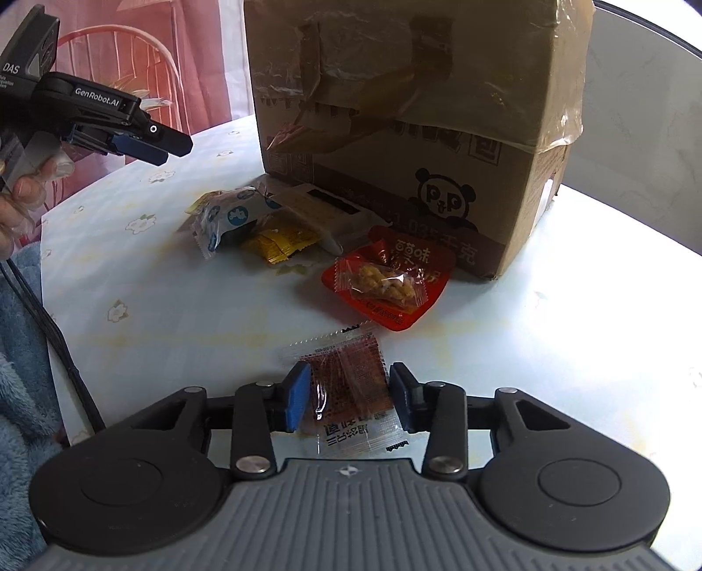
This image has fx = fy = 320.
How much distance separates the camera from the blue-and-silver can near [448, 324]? not in this picture
Find a red-brown sachet and give the pixel. [347, 382]
Point [620, 275] vs point [459, 107], which is nearer the lens? point [459, 107]
Can you tell if point [487, 133] is closer to the camera than point [275, 319]? (yes/no) yes
Quick one: depth of the red packet near [397, 314]? around 19.3 cm
Can you see the tall taped cardboard box? (yes/no) yes
